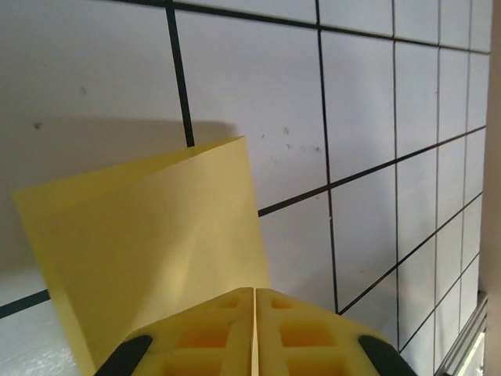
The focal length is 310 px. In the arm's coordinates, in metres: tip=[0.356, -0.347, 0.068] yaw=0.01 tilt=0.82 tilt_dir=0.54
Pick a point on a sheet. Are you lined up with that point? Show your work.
Sheet: at (149, 251)
Spot straight below the gripper: (173, 263)
Offset right in the picture ≈ -0.011 m
Offset up in the picture ≈ 0.007 m
Picture right, in the arm's axes = (cos(yaw), sin(yaw)) = (cos(0.01), sin(0.01)) = (1.000, 0.010)
Picture up, in the arm's axes = (-sin(yaw), cos(yaw)) = (-0.010, 1.000)
Move = offset right · picture right + offset up · picture up = -0.011 · (1.000, 0.010) + 0.007 · (-0.010, 1.000) = (-0.011, 0.007) m
Target = tip + move = (0.356, -0.347) + (-0.011, 0.007) = (0.345, -0.340) m
Length of the move = √((-0.011)² + 0.007²) = 0.013 m
Lined up (within 0.02 m)? 0.013 < 0.02, so yes
